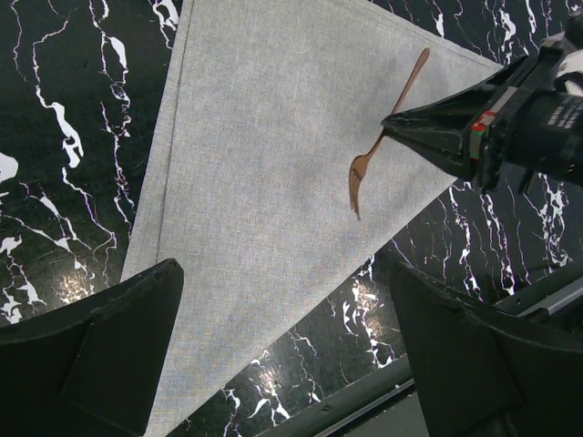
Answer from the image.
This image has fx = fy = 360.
What's the camera depth reading for the spot at pixel (523, 359)?
(A) 2.6 in
(B) 1.3 in
(C) 0.6 in
(A) 2.6 in

How big is the depth gap between the spot at pixel (550, 311) and the spot at pixel (166, 315)?
(A) 2.9 in
(B) 29.6 in
(C) 6.3 in
(D) 13.7 in
(D) 13.7 in

What distance is the spot at pixel (426, 200) from the camera at?
(A) 34.8 in
(B) 75.6 in
(C) 7.4 in
(D) 16.0 in
(D) 16.0 in

